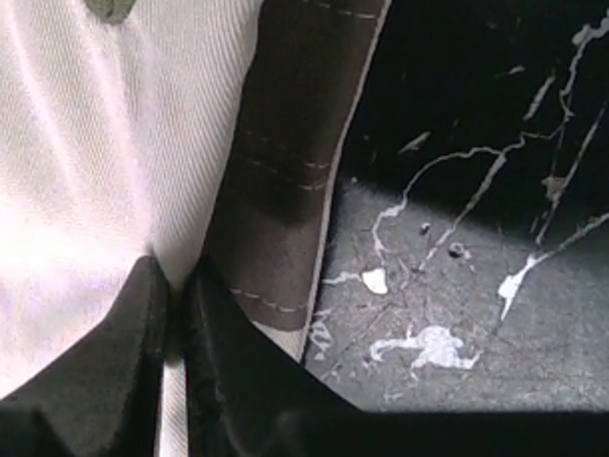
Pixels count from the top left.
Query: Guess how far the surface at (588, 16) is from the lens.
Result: Maybe 132 mm.
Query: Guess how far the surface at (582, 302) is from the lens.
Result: Maybe 151 mm.
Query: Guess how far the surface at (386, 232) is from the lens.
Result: Maybe 163 mm.
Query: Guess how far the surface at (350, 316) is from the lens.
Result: Maybe 174 mm.
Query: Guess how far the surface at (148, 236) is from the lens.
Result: Maybe 139 mm.
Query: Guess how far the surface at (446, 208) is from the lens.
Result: Maybe 156 mm.
